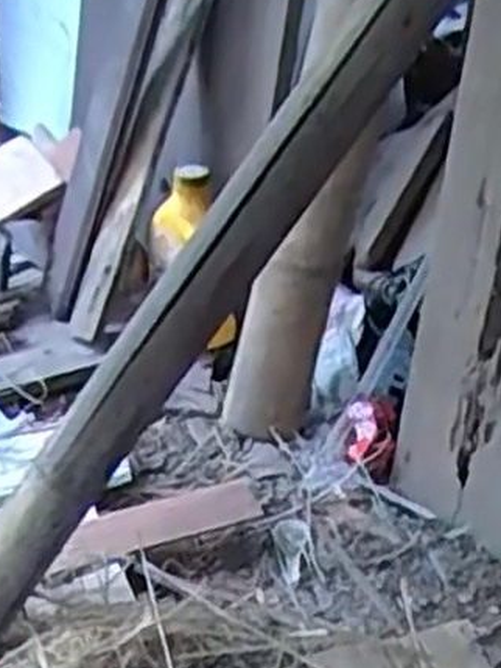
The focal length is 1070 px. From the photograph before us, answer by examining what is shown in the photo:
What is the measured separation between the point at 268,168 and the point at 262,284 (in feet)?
1.015

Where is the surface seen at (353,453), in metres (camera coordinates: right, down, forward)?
(0.105, 0.122, 1.087)

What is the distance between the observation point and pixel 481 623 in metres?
0.877

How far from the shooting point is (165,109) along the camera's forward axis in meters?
1.286

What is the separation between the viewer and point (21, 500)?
0.800 meters

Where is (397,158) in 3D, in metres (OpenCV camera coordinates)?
(0.182, -0.217, 1.348)

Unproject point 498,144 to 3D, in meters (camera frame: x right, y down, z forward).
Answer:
(0.212, -0.161, 0.929)

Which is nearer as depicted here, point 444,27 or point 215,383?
point 215,383

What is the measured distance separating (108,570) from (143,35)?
66.3 centimetres

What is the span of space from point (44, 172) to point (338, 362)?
0.486m

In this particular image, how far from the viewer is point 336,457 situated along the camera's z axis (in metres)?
1.096

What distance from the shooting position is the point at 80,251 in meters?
1.349

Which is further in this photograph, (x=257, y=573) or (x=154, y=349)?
(x=257, y=573)

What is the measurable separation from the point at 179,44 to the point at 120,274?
27.6 cm

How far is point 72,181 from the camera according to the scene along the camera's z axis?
1323mm

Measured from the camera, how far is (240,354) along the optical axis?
45.92 inches

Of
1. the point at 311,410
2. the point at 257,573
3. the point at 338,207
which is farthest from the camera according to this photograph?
the point at 311,410

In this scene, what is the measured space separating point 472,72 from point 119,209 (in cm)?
49.4

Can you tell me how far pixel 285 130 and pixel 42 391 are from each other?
0.524 metres

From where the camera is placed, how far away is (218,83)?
4.376ft

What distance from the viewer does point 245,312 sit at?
3.774ft

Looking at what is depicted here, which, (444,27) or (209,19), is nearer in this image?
(209,19)

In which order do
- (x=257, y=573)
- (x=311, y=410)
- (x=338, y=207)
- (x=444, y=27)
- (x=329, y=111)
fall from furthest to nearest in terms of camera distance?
(x=444, y=27), (x=311, y=410), (x=338, y=207), (x=257, y=573), (x=329, y=111)
